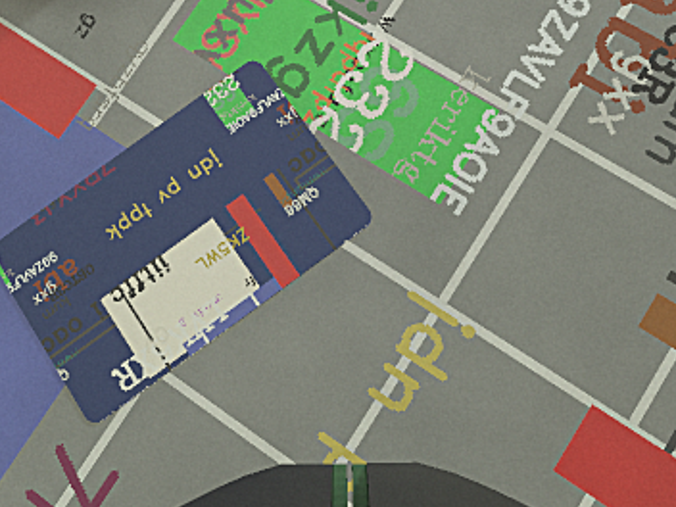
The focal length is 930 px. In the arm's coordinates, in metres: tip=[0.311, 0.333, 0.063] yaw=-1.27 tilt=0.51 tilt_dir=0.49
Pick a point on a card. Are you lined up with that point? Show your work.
Card: at (177, 239)
Where the gripper would land: (382, 446)
Offset right in the image ~ -0.050 m
Offset up in the image ~ 0.050 m
Image right, in the arm's axes = (cos(yaw), sin(yaw)) = (cos(-1.27), sin(-1.27)) = (0.296, -0.955)
Image up, in the arm's axes = (-sin(yaw), cos(yaw)) = (0.955, 0.296)
Move = offset right * image right + offset up * image up = -0.050 * (0.296, -0.955) + 0.050 * (0.955, 0.296) = (0.033, 0.063) m
New position = tip + move = (0.311, 0.333) + (0.033, 0.063) = (0.344, 0.396) m
Length of the move = sqrt(0.033**2 + 0.063**2) = 0.071 m
Lined up (within 0.02 m)? 0.071 >= 0.02, so no
